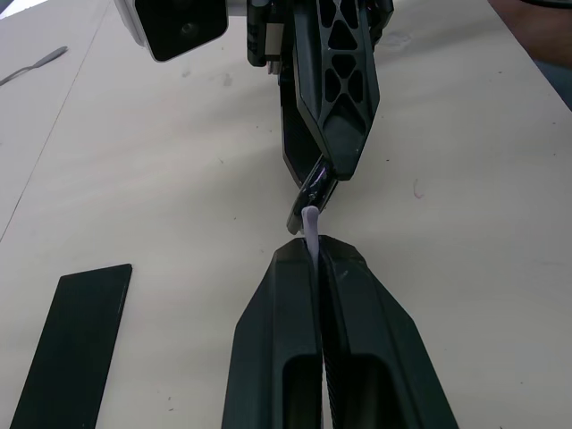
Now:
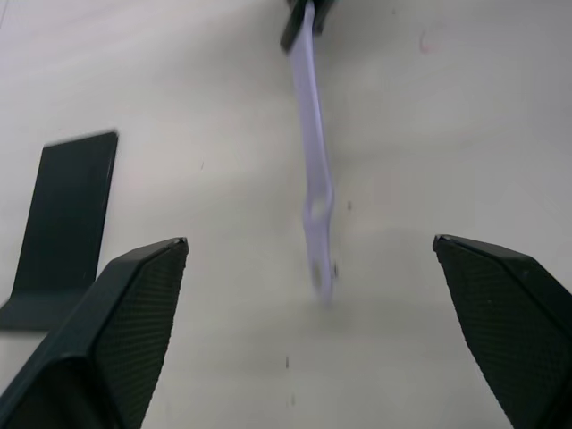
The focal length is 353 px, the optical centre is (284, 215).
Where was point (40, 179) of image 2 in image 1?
[54, 308]
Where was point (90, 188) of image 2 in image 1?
[101, 321]
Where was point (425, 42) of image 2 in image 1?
[419, 190]
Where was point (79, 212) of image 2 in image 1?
[88, 347]
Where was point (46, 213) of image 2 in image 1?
[55, 346]
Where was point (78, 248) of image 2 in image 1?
[83, 388]
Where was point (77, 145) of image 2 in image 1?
[93, 275]
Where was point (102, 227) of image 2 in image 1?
[109, 365]
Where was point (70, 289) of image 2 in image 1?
out of view
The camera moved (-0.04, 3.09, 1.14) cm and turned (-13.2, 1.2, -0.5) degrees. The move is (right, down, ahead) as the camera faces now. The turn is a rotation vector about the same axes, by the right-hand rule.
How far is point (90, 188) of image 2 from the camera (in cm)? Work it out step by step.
Match in image 1: (101, 321)
Lens distortion: small
Without the rotation = (101, 321) rotated by (13.2, -1.2, 0.5) degrees = (99, 236)
Shift in y = 236 - 188 = 48 px
Pixels from centre = 236 - 215 = 21 px
Depth = (focal length * move down - pixels from centre * move ahead) / shift = (353 * 3.09 - 21 * 1.14) / 48 = (1090.77 - 23.94) / 48 = 1066.83 / 48 = 22.2 cm
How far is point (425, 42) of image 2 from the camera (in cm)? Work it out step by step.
Match in image 1: (419, 190)
Lens distortion: small
Without the rotation = (419, 190) rotated by (13.2, -1.2, 0.5) degrees = (417, 107)
Shift in y = 107 - 42 = 65 px
Pixels from centre = 107 - 215 = -108 px
Depth = (focal length * move down - pixels from centre * move ahead) / shift = (353 * 3.09 - (-108) * 1.14) / 65 = (1090.77 - (-123.12)) / 65 = 1213.89 / 65 = 18.7 cm
